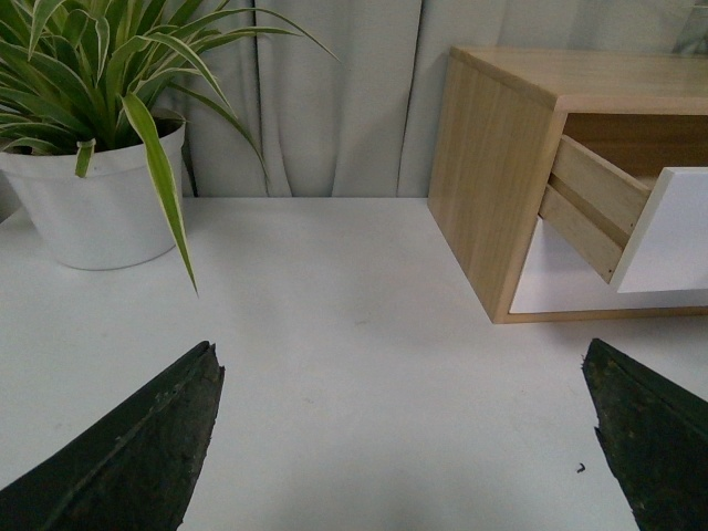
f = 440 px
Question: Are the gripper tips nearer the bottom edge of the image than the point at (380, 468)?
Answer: no

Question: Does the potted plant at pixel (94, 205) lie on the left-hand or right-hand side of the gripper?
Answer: left

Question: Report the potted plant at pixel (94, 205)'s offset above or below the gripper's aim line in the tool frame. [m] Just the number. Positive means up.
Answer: -0.09

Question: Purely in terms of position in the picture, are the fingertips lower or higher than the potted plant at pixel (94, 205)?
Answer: lower

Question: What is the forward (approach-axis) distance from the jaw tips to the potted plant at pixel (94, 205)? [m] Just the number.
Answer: 0.31

